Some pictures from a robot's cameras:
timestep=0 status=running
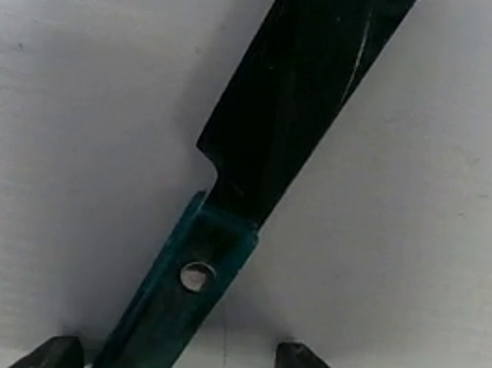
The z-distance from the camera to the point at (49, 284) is fourteen centimetres.
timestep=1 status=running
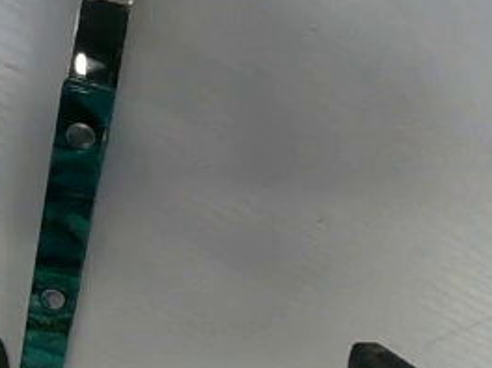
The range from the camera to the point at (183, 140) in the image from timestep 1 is eighteen centimetres.
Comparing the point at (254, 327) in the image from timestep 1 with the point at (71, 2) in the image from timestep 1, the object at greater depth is the point at (254, 327) in the image from timestep 1.
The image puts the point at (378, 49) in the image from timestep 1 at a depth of eighteen centimetres.
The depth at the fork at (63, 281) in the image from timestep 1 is eighteen centimetres.
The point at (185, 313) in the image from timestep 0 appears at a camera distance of thirteen centimetres.
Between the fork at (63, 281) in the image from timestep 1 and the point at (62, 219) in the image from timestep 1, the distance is two centimetres.
